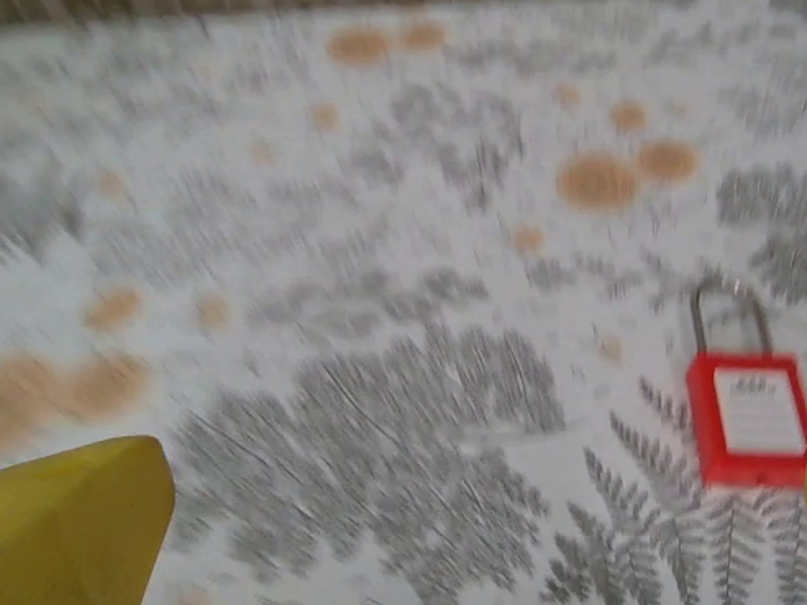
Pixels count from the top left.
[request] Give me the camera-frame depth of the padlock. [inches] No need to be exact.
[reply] ~9 inches
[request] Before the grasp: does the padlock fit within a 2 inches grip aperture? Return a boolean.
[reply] true
